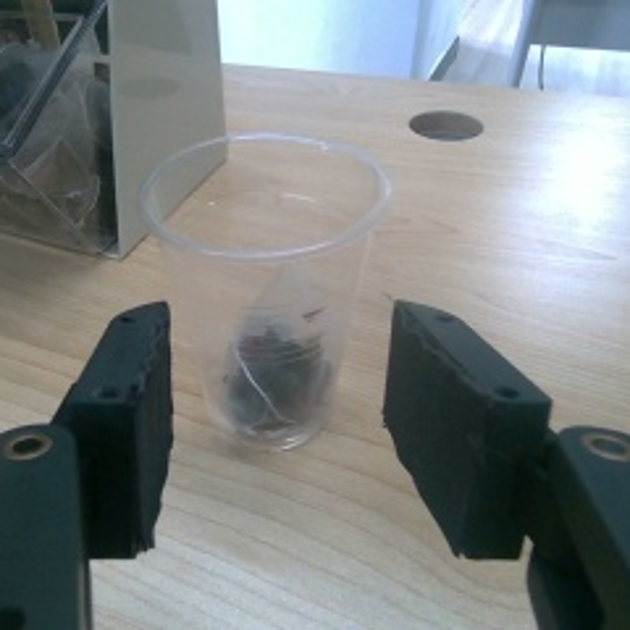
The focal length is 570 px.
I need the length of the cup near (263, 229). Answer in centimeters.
9.5cm
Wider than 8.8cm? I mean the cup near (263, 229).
no
